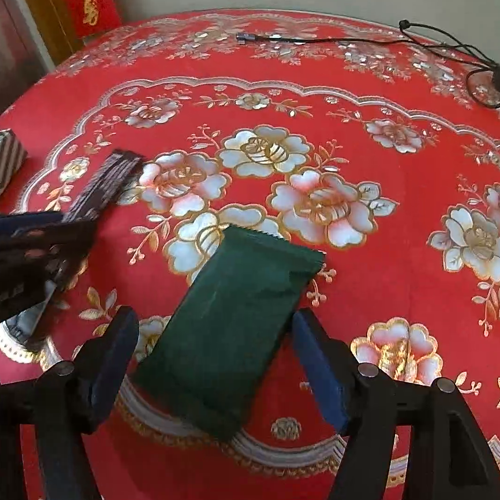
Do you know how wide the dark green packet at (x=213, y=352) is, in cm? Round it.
roughly 5 centimetres
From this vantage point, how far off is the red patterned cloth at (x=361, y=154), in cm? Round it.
17 centimetres or so.
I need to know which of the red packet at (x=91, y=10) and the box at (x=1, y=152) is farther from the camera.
The red packet.
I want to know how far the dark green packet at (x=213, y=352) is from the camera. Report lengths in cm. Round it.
Somewhere near 11 centimetres.
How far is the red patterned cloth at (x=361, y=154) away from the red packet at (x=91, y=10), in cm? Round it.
Close to 66 centimetres.
